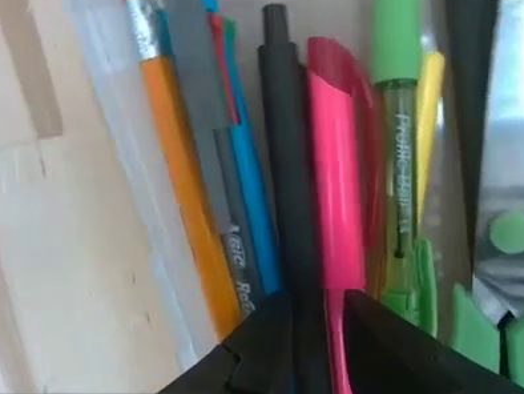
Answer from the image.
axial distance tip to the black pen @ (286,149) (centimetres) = 1.1
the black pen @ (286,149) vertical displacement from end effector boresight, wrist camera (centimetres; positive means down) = -3.8
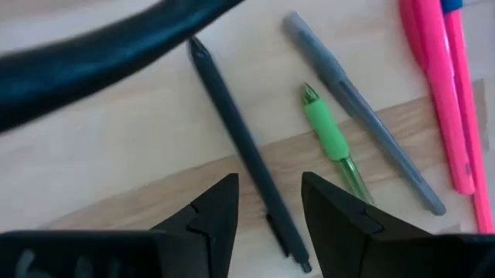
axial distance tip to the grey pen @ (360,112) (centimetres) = 4.2
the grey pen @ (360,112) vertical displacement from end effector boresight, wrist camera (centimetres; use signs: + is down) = -2.3
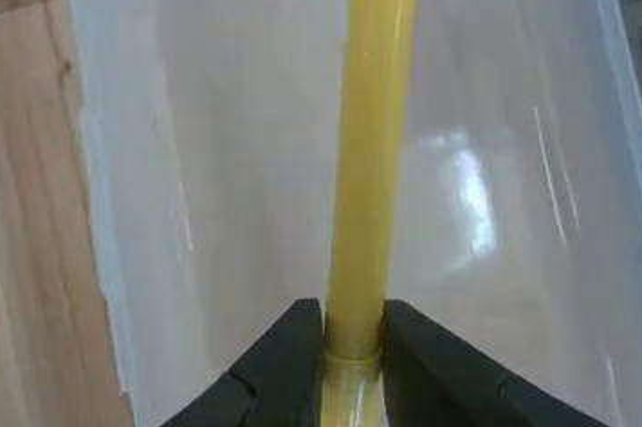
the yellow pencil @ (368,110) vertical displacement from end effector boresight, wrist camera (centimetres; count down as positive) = -4.0
